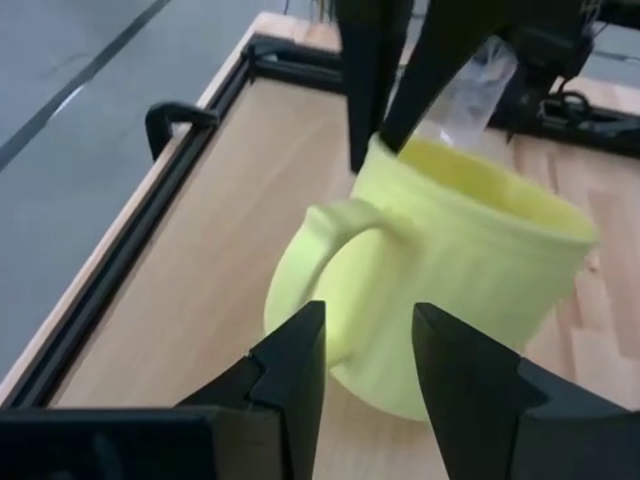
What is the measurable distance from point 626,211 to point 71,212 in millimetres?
1338

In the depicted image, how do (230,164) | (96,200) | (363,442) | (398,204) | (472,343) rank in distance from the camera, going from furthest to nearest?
1. (96,200)
2. (230,164)
3. (363,442)
4. (398,204)
5. (472,343)

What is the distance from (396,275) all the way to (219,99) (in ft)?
1.446

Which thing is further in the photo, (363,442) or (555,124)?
(555,124)

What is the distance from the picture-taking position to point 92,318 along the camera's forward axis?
0.341m

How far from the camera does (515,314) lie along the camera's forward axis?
0.133 meters

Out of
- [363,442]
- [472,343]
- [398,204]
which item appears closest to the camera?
[472,343]

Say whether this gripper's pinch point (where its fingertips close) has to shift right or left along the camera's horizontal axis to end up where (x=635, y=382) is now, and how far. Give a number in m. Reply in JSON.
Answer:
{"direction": "right", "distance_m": 0.262}

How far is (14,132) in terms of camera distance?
147.8cm

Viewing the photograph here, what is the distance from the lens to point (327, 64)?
1.891 feet

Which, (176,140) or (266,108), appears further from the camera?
(176,140)

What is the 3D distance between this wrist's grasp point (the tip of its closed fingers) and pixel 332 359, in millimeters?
45

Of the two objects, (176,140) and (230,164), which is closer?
(230,164)

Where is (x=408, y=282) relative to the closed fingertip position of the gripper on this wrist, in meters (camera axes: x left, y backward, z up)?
(-0.014, -0.022, 0.008)

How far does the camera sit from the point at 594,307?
1.343 feet

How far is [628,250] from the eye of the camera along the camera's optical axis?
461 millimetres

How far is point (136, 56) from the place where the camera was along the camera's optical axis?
183.8 centimetres

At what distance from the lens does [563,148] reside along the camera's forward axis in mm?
566

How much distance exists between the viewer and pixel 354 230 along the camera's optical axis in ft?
0.383

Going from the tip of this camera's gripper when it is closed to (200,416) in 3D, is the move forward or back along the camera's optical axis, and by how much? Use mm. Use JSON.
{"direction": "back", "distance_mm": 74}

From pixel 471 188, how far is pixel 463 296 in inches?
2.50

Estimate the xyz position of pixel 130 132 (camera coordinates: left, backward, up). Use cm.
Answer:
(66.4, -152.7, 37.5)

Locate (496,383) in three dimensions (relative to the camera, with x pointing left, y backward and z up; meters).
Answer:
(-0.027, -0.064, -0.022)

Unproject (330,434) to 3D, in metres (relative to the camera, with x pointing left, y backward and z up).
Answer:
(-0.004, -0.183, -0.083)

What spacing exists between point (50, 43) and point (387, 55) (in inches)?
86.71

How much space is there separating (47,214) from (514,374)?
145.5cm

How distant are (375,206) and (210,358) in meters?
0.114
